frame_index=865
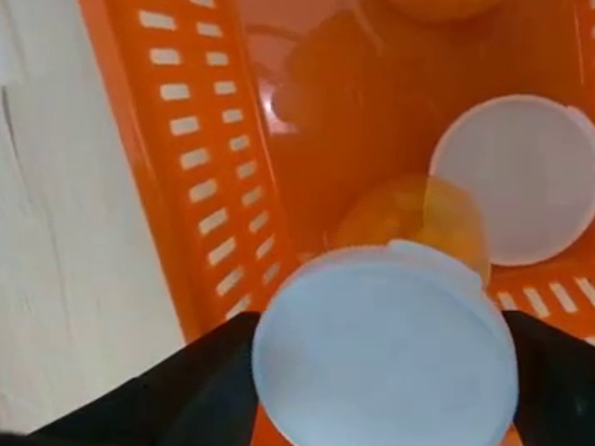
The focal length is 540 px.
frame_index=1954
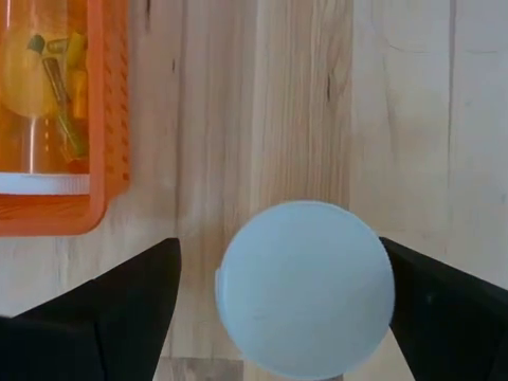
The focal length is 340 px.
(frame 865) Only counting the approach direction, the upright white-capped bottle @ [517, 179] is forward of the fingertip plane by 1.6 inches.
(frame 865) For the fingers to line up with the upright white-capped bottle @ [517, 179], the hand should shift 1.4 inches right.
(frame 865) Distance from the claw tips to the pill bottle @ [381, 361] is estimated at 1.2 inches.
